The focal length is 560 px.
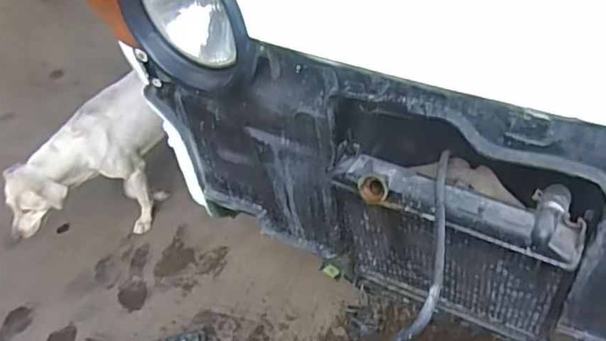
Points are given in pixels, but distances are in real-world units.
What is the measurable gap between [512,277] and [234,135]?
50.1 centimetres

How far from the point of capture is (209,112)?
0.952 metres

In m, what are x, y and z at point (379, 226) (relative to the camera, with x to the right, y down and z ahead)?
(0.121, 0.088, 0.865)

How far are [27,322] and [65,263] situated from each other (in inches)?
9.92

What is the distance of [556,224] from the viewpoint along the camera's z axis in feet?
2.130

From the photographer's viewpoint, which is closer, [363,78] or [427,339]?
[363,78]

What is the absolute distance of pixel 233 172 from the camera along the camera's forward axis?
3.438ft

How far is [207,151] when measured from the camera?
3.390 feet

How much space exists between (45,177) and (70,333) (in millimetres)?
459

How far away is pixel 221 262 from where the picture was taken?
1.753m

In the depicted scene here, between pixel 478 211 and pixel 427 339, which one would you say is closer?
pixel 478 211

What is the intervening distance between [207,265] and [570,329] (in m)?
1.183

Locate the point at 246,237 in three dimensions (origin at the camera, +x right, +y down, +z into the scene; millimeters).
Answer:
(-174, 211, 1766)

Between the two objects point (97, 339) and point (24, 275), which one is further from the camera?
point (24, 275)

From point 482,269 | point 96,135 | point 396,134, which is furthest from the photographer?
point 96,135

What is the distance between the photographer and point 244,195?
106.6 cm

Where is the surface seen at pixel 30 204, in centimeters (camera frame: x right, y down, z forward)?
(-71.3, 9.2, 152.9)

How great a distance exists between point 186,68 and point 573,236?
585 millimetres

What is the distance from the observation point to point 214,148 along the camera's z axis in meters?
1.019

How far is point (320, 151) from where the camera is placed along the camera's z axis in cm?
81.6

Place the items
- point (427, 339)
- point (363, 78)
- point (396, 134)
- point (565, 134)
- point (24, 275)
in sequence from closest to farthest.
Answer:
point (565, 134) → point (363, 78) → point (396, 134) → point (427, 339) → point (24, 275)

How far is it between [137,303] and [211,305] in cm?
23.0

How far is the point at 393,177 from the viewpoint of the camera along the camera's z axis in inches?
29.05
